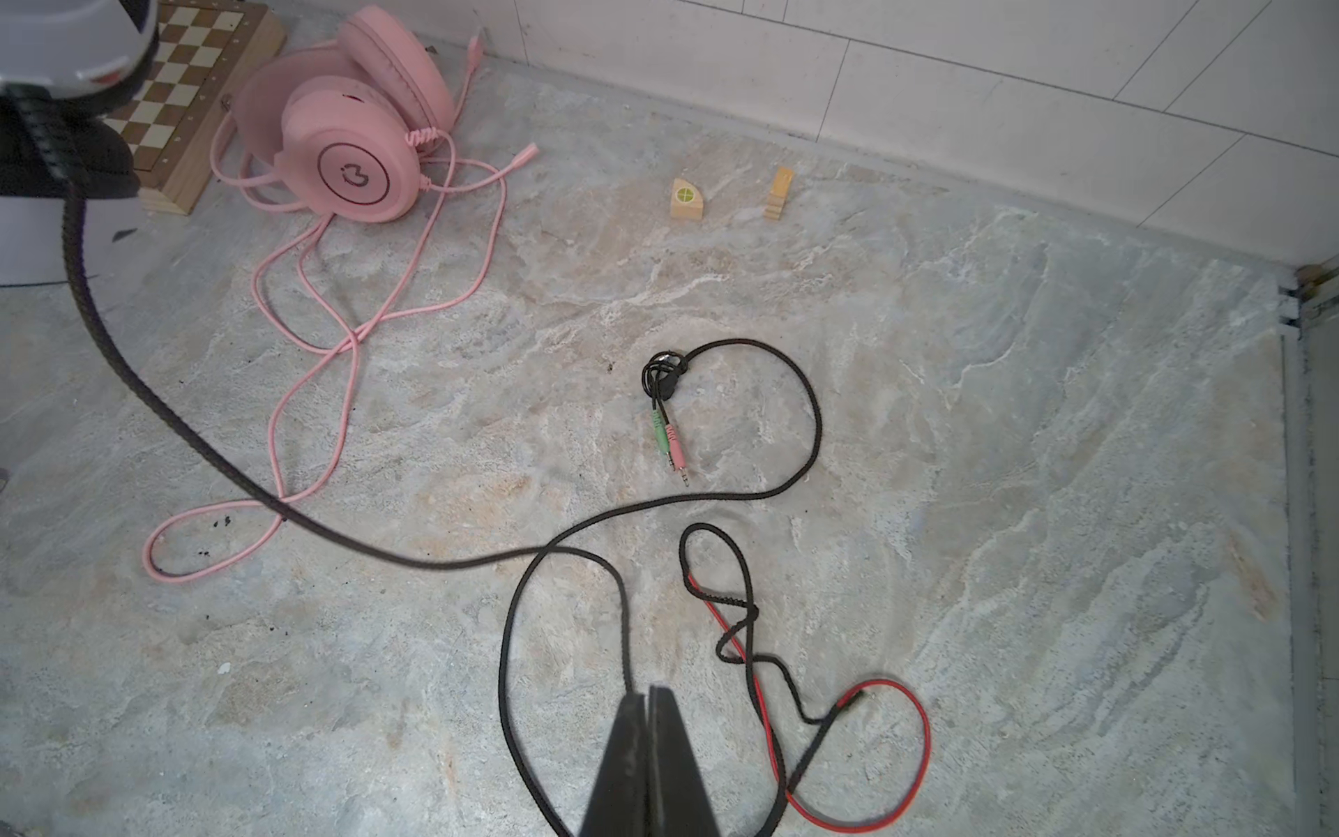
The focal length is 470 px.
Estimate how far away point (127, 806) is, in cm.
31.2
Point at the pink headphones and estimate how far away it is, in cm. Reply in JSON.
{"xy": [337, 114], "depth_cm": 36.4}
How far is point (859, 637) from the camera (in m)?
0.330
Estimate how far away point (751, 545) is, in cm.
35.1
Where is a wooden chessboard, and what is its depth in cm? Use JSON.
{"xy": [216, 36], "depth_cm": 49.1}
